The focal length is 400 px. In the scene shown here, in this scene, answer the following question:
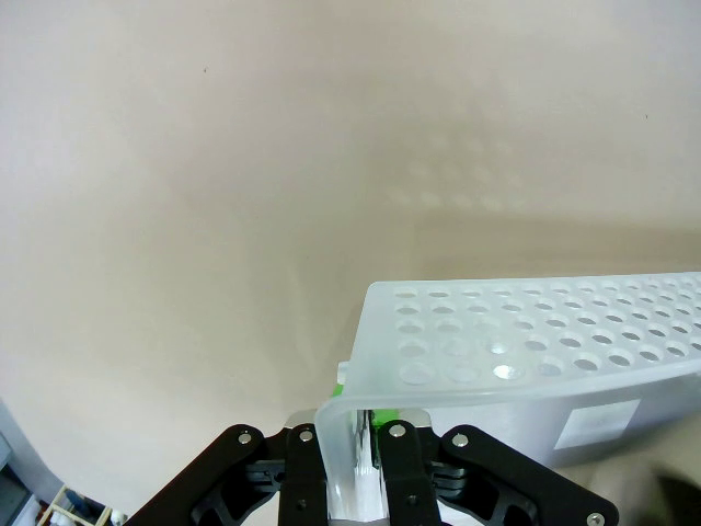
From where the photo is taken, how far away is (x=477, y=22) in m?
0.12

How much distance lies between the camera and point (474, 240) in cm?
15.8

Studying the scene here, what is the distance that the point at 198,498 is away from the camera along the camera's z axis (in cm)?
7.5

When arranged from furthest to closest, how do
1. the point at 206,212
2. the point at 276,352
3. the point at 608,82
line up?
the point at 276,352, the point at 206,212, the point at 608,82

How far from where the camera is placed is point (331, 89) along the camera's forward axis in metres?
0.14

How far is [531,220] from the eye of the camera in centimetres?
15.1

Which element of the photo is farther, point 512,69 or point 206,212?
point 206,212

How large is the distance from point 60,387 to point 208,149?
9.91 inches

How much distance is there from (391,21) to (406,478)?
0.467 ft

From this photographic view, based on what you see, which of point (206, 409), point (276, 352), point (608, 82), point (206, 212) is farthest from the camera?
point (206, 409)

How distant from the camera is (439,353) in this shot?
105mm

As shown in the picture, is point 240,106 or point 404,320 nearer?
point 404,320

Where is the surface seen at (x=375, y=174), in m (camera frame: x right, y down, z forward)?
(0.010, -0.036, 0.151)

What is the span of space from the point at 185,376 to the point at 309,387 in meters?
0.08

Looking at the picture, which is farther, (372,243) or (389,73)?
(372,243)

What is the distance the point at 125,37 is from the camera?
133 millimetres

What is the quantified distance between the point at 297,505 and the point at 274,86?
0.455 ft

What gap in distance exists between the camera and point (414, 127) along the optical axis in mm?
141

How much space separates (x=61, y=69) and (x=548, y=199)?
0.769 ft

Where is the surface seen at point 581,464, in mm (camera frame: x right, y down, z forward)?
(147, 124, 200)

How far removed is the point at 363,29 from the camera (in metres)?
0.13

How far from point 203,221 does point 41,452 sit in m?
0.43

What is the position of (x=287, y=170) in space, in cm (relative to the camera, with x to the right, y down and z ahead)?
(-2.5, -3.9, 15.5)
